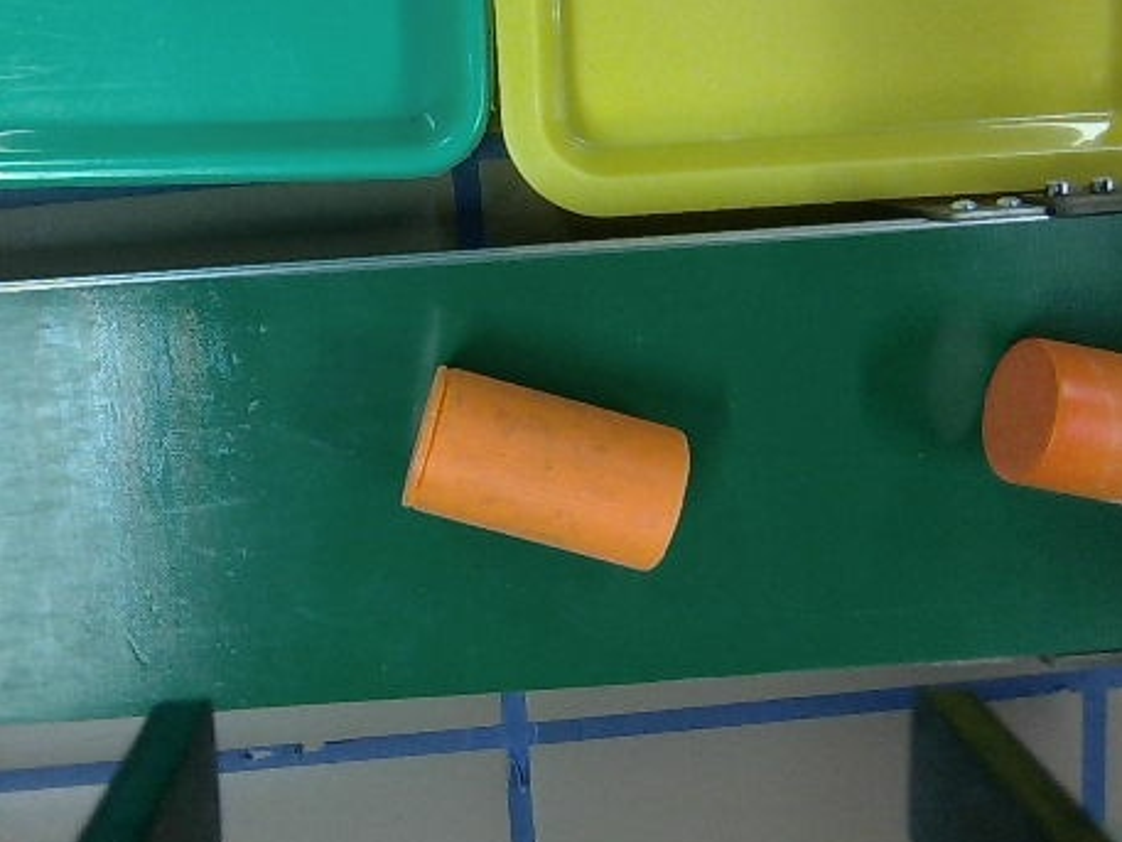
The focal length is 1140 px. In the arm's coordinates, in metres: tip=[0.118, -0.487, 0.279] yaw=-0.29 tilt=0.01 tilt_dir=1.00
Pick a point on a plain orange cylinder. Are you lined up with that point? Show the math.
Plain orange cylinder: at (533, 467)
Where the gripper would land: (510, 435)
Offset right in the picture ≈ 0.006 m
Offset up in the picture ≈ -0.010 m
Picture right, in the arm's axes = (cos(yaw), sin(yaw)) = (cos(-0.29), sin(-0.29)) = (0.958, -0.286)
Picture up, in the arm's axes = (-sin(yaw), cos(yaw)) = (0.286, 0.958)
Move = offset right × picture right + offset up × picture up = 0.006 × (0.958, -0.286) + (-0.010) × (0.286, 0.958) = (0.003, -0.011) m
Target = tip + move = (0.118, -0.487) + (0.003, -0.011) = (0.121, -0.498) m
Distance to move = √(0.003² + (-0.011)²) = 0.011 m
Lined up (within 0.02 m)? 0.011 < 0.02, so yes
